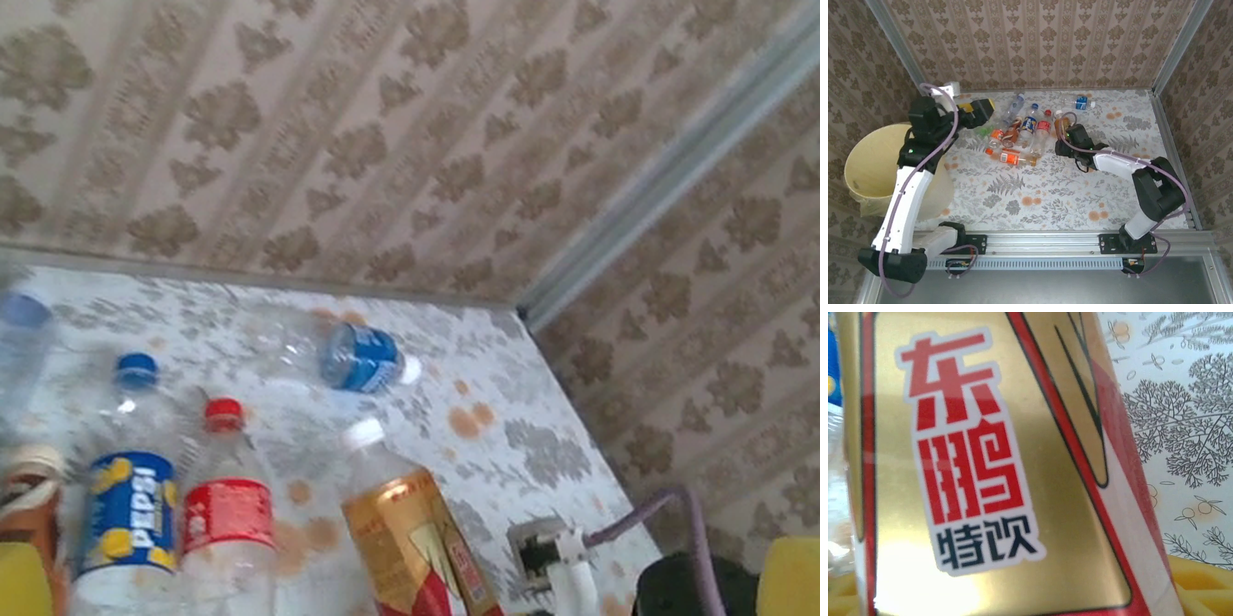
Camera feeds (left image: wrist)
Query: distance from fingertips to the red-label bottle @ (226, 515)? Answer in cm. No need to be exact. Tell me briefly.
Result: approx 40 cm
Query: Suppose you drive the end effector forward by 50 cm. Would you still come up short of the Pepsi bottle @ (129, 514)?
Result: no
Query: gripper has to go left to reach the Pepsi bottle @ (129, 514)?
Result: yes
